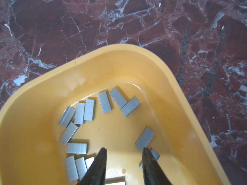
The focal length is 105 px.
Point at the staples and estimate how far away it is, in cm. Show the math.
Pixel: (76, 148)
Endpoints: (67, 148), (87, 148)
Size in pixels = 87 − 67 = 20 px
Physical size ≈ 2.6 cm
Distance from the camera = focal length × physical size ÷ size in pixels = 105 × 2.6 ÷ 20 = 13.7 cm
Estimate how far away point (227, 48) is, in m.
0.155
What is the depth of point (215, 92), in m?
0.148
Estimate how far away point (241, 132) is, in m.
0.139
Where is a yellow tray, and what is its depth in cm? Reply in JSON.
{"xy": [27, 104], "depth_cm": 10.1}
